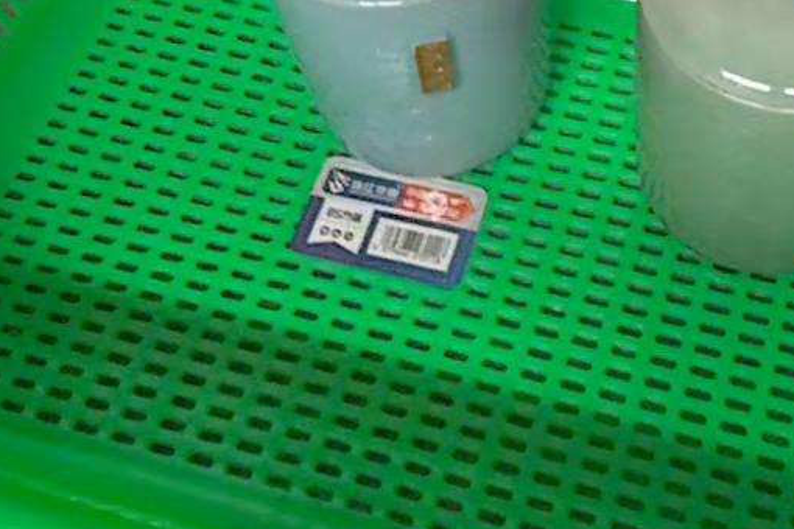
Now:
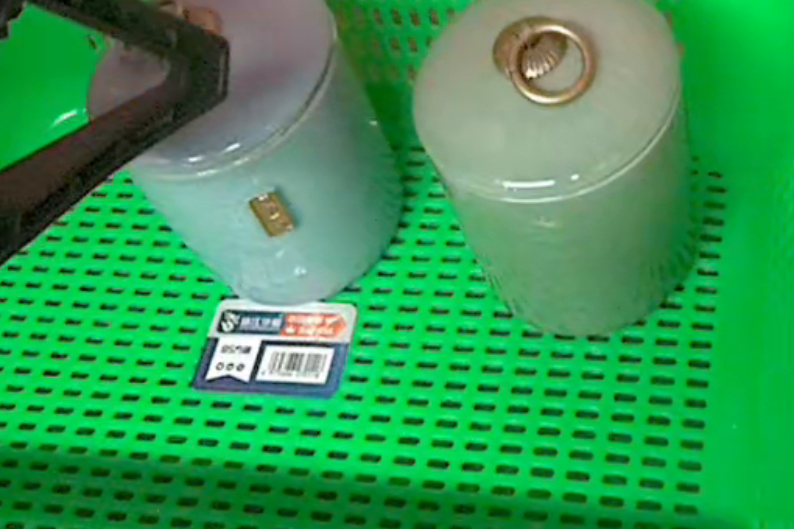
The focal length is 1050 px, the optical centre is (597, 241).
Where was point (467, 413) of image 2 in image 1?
[609, 334]
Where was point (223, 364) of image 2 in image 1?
[327, 229]
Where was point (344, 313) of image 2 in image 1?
[473, 196]
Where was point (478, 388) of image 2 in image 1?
[623, 308]
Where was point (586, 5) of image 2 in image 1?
out of view
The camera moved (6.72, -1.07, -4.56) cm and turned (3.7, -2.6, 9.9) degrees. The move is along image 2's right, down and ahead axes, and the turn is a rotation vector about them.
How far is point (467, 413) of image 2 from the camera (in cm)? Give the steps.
Same point in image 1: (609, 334)
Lens distortion: small, but non-square pixels can throw off triangulation
Depth ≈ 35.2 cm
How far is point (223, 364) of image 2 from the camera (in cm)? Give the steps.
Same point in image 1: (327, 229)
Lens distortion: small
With the camera's turn undone = (327, 229) rotated by (-3.7, 2.6, -9.9) degrees = (384, 339)
Disparity in x = 384 - 223 = 161 px
Pixels from centre = 384 - 597 = -213 px
Depth = (focal length * move right - pixels from centre * move ahead) / disparity = (1050 * 6.72 - (-213) * (-4.56)) / 161 = (7056 - 971.28) / 161 = 6084.72 / 161 = 37.8 cm
